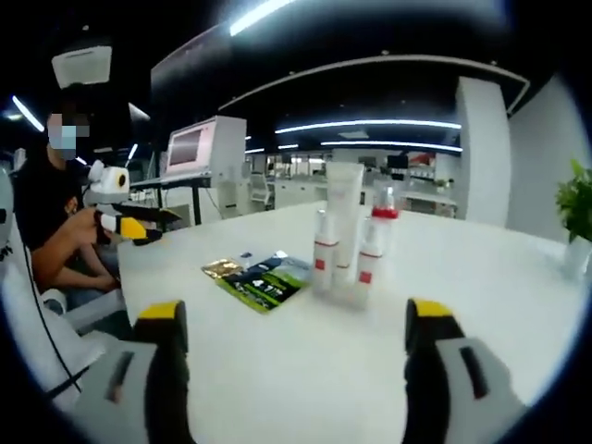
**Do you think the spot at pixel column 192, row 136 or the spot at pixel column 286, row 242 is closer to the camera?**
The spot at pixel column 286, row 242.

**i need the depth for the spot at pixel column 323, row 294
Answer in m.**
0.278 metres.

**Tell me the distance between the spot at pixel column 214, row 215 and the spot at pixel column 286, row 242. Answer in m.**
1.900 metres.

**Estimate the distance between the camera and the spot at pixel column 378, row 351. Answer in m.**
0.167 metres.

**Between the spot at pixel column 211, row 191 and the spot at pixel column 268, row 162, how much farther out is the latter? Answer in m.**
3.545 metres.

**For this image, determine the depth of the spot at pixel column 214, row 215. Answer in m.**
2.152 metres.

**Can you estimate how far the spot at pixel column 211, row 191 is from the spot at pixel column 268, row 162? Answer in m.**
3.822 metres.

